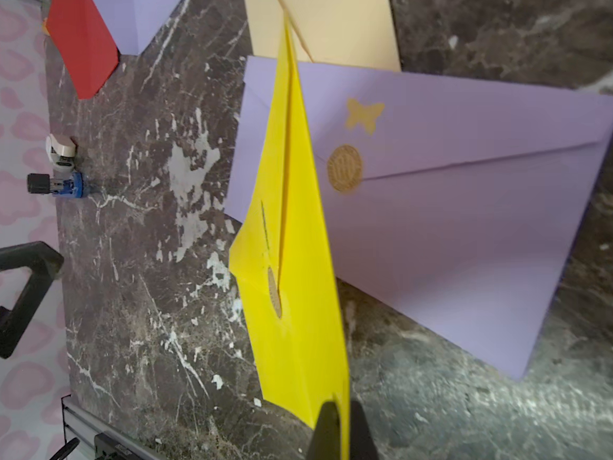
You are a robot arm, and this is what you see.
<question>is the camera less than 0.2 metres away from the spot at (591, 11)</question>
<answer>yes</answer>
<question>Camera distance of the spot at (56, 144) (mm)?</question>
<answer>Approximately 571 millimetres.</answer>
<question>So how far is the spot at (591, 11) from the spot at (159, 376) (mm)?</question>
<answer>Estimated: 445 millimetres.</answer>
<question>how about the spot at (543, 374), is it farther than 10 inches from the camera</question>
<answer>no</answer>
